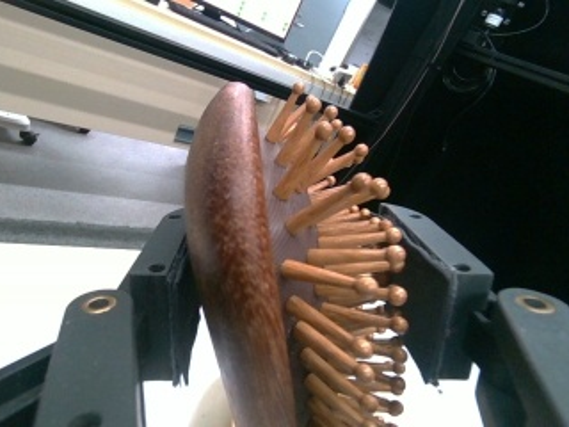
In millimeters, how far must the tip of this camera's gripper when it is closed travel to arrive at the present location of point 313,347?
35

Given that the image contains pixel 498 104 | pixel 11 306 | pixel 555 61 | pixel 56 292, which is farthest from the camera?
pixel 498 104

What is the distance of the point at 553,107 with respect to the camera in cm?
112.2

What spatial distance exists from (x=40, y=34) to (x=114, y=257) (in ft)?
3.152

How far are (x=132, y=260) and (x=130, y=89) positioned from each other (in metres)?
1.001

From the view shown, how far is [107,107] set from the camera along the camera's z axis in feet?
3.909

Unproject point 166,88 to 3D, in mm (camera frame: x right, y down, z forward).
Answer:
(-388, -410, 1232)

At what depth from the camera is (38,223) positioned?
46.42 inches

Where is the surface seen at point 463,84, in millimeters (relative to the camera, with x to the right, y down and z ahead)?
(580, -422, 1311)

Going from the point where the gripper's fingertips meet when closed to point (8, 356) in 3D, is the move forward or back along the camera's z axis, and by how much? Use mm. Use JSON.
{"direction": "forward", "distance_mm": 102}

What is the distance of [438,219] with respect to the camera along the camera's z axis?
1393mm

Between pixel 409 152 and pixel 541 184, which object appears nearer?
pixel 541 184

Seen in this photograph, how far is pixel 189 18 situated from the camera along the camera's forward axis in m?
1.257

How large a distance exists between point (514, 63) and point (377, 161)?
470 mm

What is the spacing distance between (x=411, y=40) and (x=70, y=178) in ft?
4.343

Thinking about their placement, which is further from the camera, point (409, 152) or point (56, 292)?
point (409, 152)

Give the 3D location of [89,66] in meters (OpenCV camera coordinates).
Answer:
(-0.574, -0.433, 1.088)

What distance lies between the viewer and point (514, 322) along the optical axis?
0.072m

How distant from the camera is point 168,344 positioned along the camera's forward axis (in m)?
0.082

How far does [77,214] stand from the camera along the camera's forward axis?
4.266ft

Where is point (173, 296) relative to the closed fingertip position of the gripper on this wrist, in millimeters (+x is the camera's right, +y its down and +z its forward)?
(-24, 10, -33)

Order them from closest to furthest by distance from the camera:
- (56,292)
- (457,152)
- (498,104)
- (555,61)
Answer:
(56,292) < (555,61) < (498,104) < (457,152)

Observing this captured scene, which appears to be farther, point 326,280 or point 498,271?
point 498,271

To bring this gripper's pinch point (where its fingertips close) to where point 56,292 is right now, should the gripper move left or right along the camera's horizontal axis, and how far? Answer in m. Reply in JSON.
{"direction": "left", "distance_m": 0.173}

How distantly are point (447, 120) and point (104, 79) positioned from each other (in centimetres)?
114.0

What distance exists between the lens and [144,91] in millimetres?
1212

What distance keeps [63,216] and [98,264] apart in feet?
3.630
